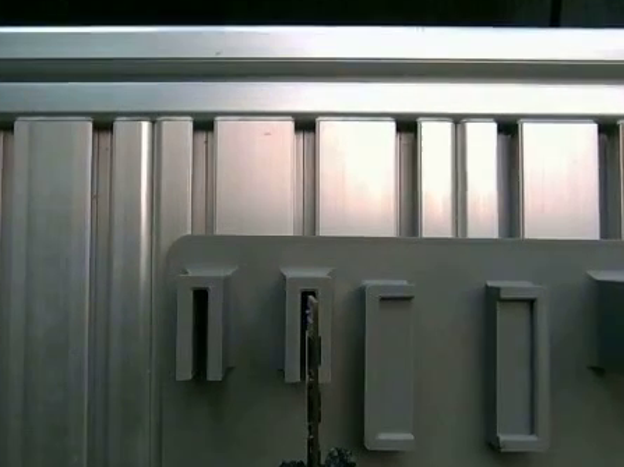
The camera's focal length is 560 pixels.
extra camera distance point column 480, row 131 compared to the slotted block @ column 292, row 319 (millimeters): 37
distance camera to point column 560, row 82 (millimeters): 226
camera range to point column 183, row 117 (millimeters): 211
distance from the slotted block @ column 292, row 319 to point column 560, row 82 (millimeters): 143
